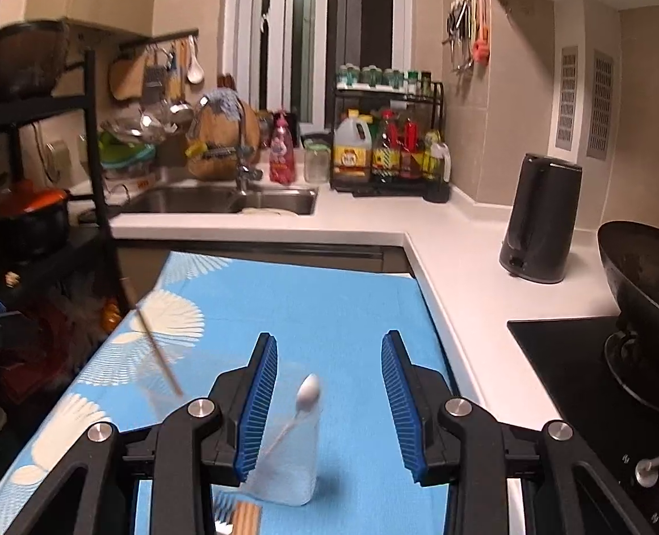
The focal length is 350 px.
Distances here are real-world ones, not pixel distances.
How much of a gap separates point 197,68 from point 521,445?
4.835ft

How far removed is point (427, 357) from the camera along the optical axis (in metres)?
0.50

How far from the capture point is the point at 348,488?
1.015 ft

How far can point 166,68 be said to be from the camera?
44.89 inches

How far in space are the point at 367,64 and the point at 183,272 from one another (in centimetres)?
110.3

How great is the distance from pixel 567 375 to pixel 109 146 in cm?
145.3

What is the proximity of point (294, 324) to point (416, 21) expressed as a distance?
4.077 ft

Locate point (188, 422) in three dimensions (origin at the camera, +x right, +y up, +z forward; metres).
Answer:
(-0.032, -0.036, 0.070)

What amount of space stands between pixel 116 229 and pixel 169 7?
0.99m

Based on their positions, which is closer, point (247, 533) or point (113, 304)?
point (247, 533)

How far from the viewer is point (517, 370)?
395 millimetres

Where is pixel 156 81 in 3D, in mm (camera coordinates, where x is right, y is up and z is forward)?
(-712, 761, 1161)

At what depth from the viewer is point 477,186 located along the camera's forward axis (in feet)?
2.95

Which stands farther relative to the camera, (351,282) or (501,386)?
(351,282)

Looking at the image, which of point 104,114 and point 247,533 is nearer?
point 247,533

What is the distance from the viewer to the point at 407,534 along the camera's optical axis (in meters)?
0.26

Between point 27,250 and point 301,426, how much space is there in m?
0.80

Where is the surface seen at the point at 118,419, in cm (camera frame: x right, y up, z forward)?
(-26.7, -19.5, 35.3)

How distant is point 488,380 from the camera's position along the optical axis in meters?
0.38

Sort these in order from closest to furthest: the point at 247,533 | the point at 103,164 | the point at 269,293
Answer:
the point at 247,533 < the point at 269,293 < the point at 103,164

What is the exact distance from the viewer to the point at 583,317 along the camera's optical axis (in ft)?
1.60

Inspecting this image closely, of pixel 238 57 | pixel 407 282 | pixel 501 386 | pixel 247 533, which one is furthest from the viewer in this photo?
pixel 238 57

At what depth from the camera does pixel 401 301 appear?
2.063 feet
